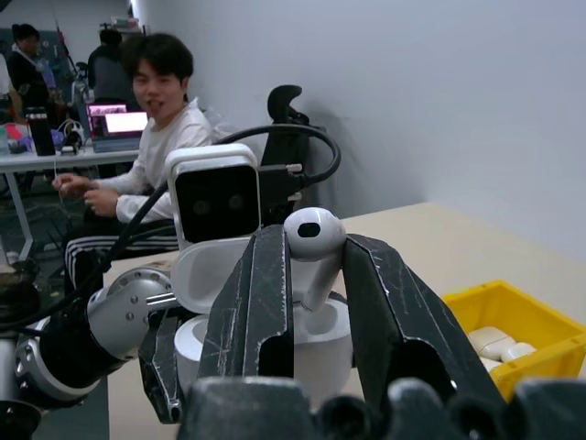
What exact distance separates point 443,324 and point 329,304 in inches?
2.51

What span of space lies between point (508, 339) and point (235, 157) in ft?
1.277

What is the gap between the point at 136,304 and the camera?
0.251 m

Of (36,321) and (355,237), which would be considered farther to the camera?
(36,321)

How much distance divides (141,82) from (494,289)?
998 mm

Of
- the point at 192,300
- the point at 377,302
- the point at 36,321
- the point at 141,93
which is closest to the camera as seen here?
the point at 377,302

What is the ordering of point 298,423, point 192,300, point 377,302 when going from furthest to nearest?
1. point 192,300
2. point 377,302
3. point 298,423

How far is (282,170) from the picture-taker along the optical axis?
202 mm

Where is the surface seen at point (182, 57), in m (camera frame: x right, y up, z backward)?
(-0.298, 0.459, -1.013)

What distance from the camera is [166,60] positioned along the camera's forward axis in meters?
0.990

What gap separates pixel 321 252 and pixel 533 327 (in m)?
0.415

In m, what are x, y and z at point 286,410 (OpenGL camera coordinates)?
(0.000, -0.024, -0.046)

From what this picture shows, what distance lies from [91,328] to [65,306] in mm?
30

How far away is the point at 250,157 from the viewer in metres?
0.176

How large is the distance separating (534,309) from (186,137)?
3.009ft

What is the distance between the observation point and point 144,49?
38.62 inches

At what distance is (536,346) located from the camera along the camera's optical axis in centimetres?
39.6

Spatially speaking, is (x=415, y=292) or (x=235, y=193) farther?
(x=235, y=193)

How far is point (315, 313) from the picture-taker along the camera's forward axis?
0.119 meters

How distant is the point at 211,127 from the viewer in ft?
3.510

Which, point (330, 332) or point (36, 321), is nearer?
point (330, 332)

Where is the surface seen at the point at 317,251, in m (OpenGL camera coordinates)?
(0.008, -0.008, -0.096)

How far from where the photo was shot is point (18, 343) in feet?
0.880
